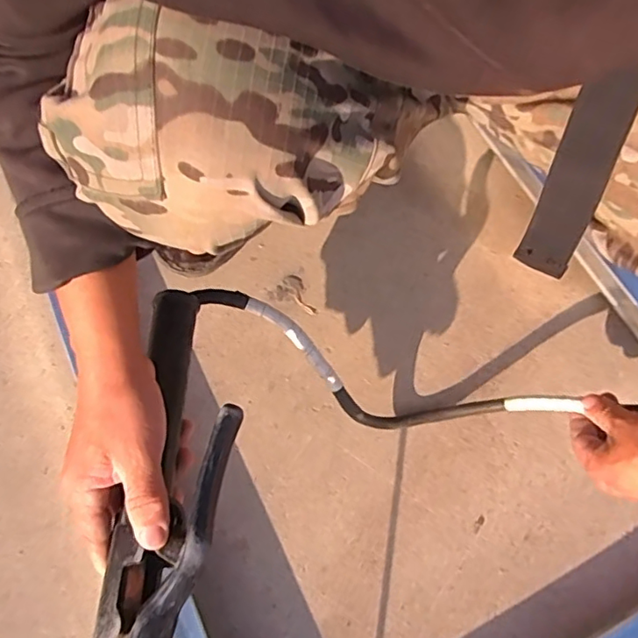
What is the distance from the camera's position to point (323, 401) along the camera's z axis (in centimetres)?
55.8

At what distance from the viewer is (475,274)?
2.114 ft

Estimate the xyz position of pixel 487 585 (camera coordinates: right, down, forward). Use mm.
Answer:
(145, 235, 520)

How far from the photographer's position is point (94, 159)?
24.9 centimetres

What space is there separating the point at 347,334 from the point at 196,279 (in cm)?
16.9

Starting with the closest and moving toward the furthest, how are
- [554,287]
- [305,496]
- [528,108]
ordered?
[528,108]
[305,496]
[554,287]

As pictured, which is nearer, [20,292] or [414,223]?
[20,292]

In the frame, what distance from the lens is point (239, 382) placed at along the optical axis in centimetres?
55.5

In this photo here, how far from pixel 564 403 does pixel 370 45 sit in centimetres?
38.2

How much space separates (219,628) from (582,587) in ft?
1.058

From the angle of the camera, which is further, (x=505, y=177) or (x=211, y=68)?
(x=505, y=177)

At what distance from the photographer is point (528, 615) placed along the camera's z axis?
0.516 meters

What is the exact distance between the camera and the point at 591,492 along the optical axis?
0.569 meters

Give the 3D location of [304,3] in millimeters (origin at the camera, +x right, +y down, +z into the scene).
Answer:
(-7, -134, 234)

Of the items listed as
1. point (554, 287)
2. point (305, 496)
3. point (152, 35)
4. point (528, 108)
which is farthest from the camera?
point (554, 287)

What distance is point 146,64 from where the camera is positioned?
22.0 cm

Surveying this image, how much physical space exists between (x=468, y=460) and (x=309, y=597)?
7.66 inches

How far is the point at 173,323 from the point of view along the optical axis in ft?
1.388

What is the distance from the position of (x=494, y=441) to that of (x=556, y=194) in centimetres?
28.4

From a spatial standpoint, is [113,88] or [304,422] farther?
[304,422]

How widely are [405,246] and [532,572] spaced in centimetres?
34.2

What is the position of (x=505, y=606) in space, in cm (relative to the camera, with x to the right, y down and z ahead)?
(15.9, 25.1, 51.7)

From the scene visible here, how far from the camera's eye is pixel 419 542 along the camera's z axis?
52.2 centimetres
